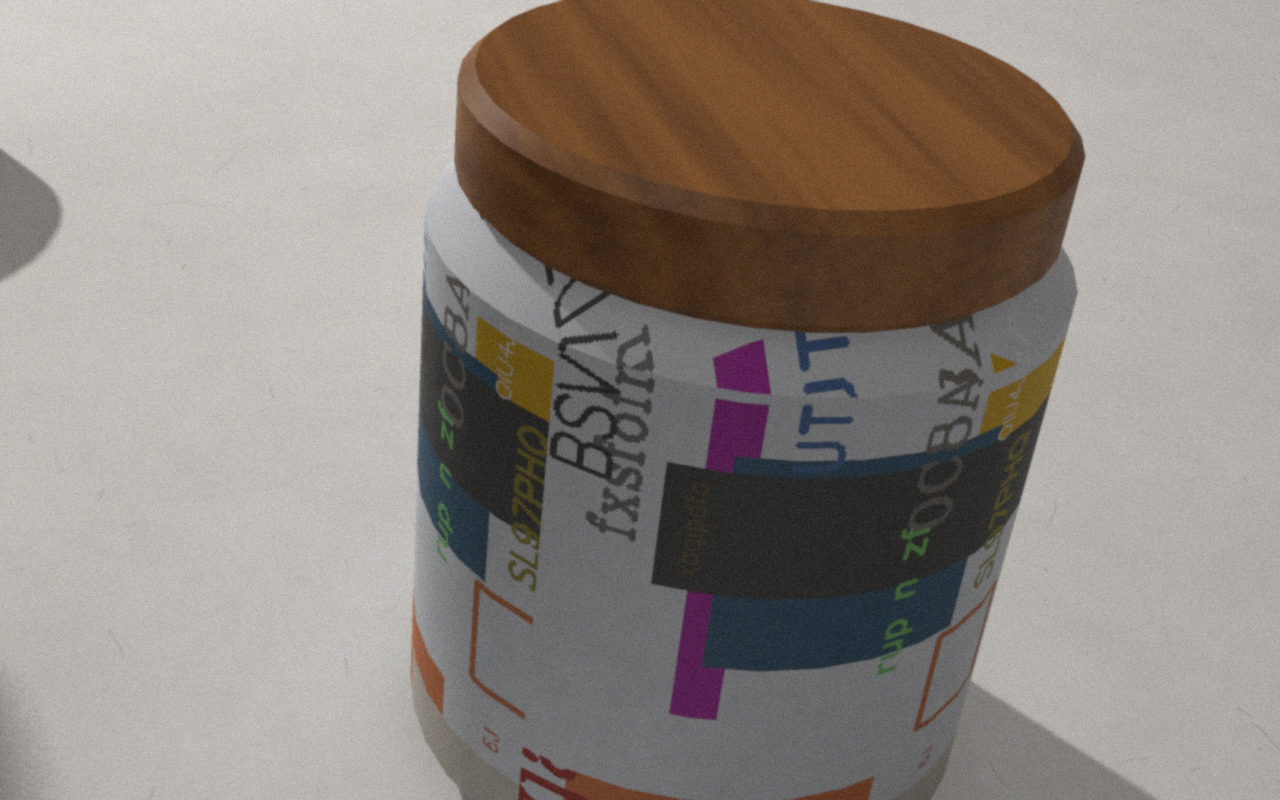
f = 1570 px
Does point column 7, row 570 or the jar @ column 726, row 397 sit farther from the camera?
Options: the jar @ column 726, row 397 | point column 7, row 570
point column 7, row 570

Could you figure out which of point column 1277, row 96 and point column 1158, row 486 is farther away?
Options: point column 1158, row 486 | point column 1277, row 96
point column 1277, row 96

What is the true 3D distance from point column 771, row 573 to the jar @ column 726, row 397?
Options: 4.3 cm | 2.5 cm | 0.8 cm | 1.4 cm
2.5 cm

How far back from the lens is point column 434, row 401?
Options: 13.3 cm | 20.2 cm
20.2 cm

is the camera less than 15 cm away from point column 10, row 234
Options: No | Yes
No

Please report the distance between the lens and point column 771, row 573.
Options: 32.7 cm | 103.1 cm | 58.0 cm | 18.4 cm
18.4 cm

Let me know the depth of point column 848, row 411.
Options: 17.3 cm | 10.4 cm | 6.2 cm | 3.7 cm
17.3 cm

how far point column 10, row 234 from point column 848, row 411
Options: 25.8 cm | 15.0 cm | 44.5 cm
25.8 cm

